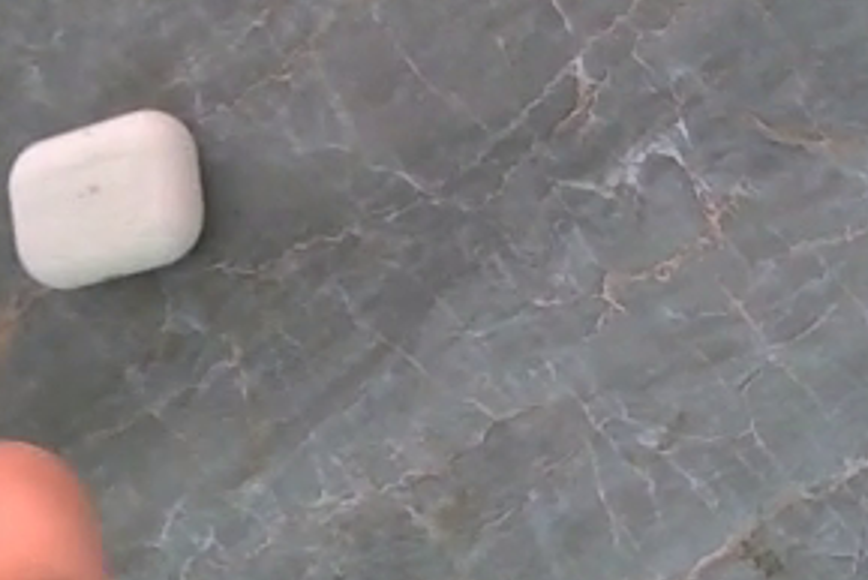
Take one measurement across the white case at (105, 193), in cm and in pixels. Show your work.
Physical span ≈ 4.5 cm
Opposite edges: (88, 123), (126, 274)
Span in pixels = √((126 - 88)² + (274 - 123)²) = 156 px
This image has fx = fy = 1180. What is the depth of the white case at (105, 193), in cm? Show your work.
Distance from the camera = focal length · physical span / span in pixels = 1180 · 4.5 / 156 = 34.0 cm
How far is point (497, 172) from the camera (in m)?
0.309
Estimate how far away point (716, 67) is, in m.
0.292
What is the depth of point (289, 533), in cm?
31.7
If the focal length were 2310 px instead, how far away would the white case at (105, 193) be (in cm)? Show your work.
Distance from the camera = focal length · physical span / span in pixels = 2310 · 4.5 / 156 = 66.6 cm
